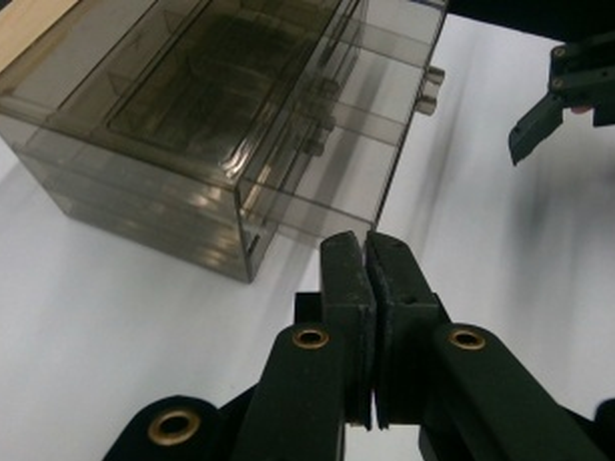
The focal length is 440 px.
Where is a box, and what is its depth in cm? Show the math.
Location: (283, 107)
Edges: (7, 140), (401, 140)
Size in the image = 401 − 7 = 394 px
Real size ≈ 19.9 cm
Distance = focal length × real size / size in the image = 440 × 19.9 / 394 = 22.2 cm
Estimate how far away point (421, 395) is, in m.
0.082
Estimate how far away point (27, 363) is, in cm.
24.4
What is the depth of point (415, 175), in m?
0.329
